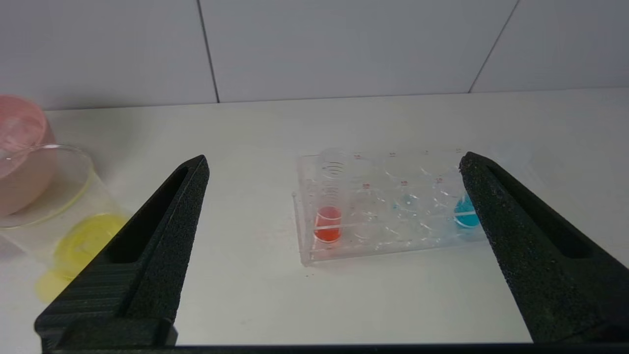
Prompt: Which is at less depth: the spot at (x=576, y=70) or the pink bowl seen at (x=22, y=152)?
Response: pink bowl seen at (x=22, y=152)

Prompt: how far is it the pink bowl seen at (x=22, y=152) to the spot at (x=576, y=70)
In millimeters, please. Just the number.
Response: 745

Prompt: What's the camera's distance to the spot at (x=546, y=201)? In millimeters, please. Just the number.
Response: 396

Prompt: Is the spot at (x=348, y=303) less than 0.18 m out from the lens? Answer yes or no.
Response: no

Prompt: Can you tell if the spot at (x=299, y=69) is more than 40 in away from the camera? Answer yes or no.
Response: no

